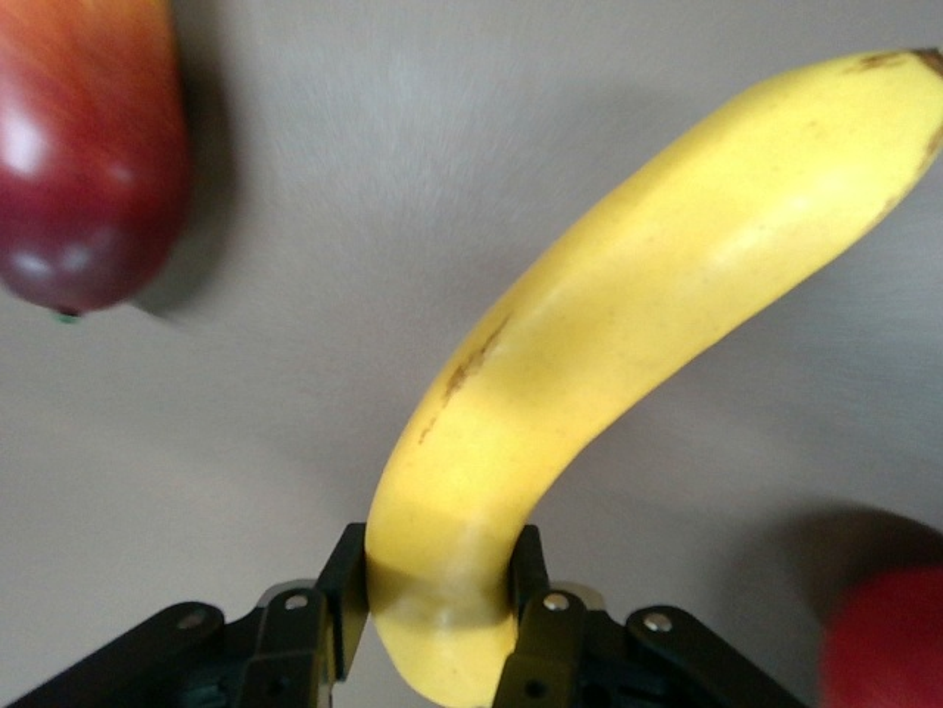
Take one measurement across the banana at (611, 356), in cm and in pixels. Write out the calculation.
Real size ~ 16.0 cm
Edge pixels: (382, 637), (858, 55)
Apparent size = sqrt((858 - 382)**2 + (637 - 55)**2) = 752 px
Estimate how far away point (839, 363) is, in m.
0.178
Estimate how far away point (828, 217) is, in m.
0.099
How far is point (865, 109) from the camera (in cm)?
9.5
